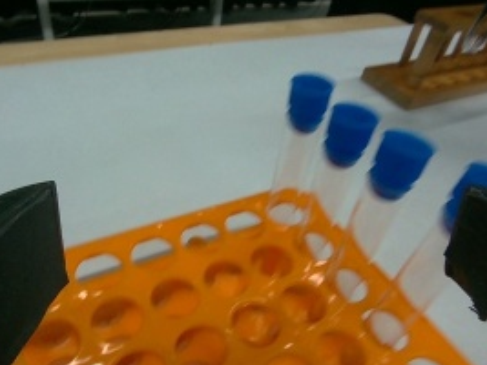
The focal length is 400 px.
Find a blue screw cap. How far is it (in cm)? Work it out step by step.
Pixel: (352, 125)
Opposite edges: (342, 167), (358, 105)
Apparent span = √((358 - 342)² + (167 - 105)²) = 64 px
Physical span ≈ 2.2 cm
Depth = focal length × physical span / apparent span = 400 × 2.2 / 64 = 13.8 cm
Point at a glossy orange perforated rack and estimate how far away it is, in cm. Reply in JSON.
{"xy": [199, 314], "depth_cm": 14.7}
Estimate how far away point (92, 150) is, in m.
0.291
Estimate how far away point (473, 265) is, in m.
0.080
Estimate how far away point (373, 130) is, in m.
0.132
